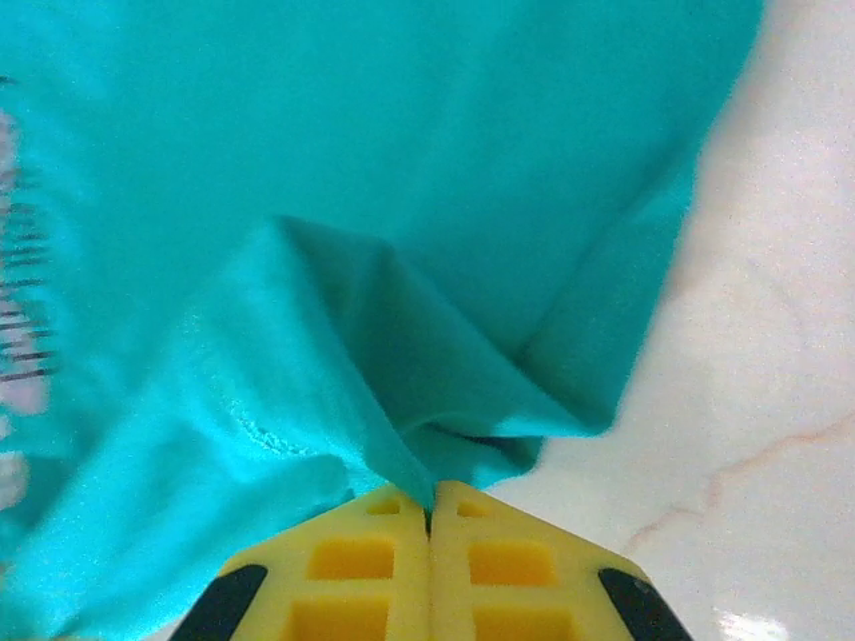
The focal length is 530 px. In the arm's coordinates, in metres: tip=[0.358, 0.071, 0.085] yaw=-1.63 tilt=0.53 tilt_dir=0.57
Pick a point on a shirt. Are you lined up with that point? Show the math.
Shirt: at (400, 160)
Where the gripper would land: (498, 432)
Error right in the picture ≈ -0.035 m
Error up in the picture ≈ 0.082 m
Picture right, in the arm's axes = (cos(yaw), sin(yaw)) = (cos(-1.63), sin(-1.63)) = (-0.059, -0.998)
Picture up, in the arm's axes = (-sin(yaw), cos(yaw)) = (0.998, -0.059)
Move = error right * picture right + error up * picture up = -0.035 * (-0.059, -0.998) + 0.082 * (0.998, -0.059) = (0.084, 0.030) m
Goal = tip + move = (0.358, 0.071) + (0.084, 0.030) = (0.442, 0.101) m
Length of the move = sqrt(0.084^2 + 0.030^2) = 0.089 m
Lined up (within 0.02 m)? 0.089 >= 0.02, so no
